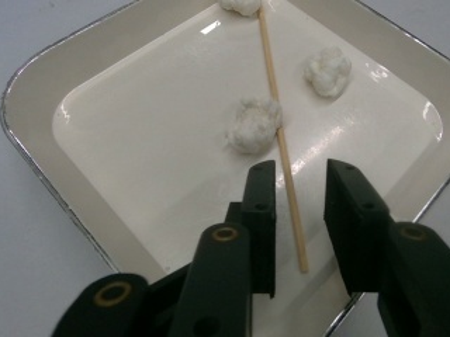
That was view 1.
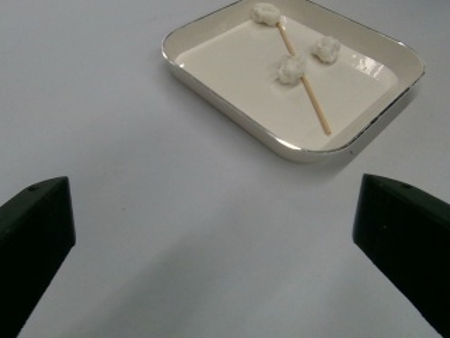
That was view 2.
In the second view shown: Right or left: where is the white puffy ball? right
